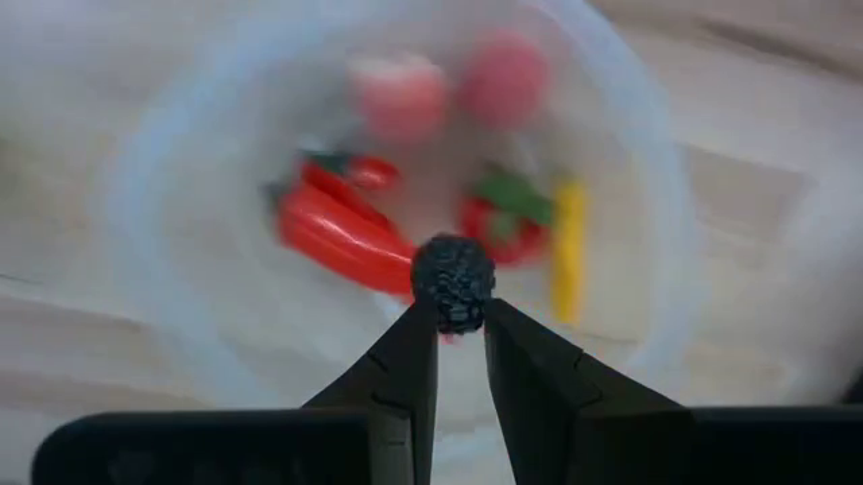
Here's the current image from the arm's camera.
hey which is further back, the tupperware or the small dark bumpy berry the tupperware
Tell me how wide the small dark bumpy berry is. 0.022 metres
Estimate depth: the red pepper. 0.154 metres
